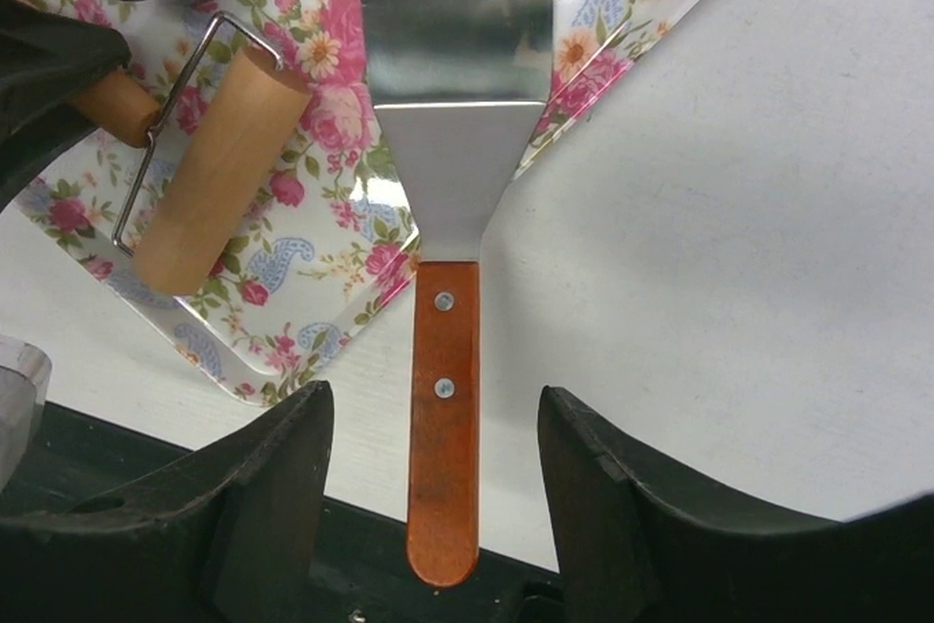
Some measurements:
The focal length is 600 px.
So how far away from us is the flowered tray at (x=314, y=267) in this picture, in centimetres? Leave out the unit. 27.1
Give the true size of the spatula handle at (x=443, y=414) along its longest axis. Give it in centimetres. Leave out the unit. 11.6
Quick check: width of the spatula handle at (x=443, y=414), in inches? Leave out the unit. 0.9
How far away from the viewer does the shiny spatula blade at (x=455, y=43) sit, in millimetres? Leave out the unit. 224
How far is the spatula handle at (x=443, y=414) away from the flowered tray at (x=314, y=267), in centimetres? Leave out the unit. 10.0
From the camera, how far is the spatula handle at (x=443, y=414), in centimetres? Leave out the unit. 21.5
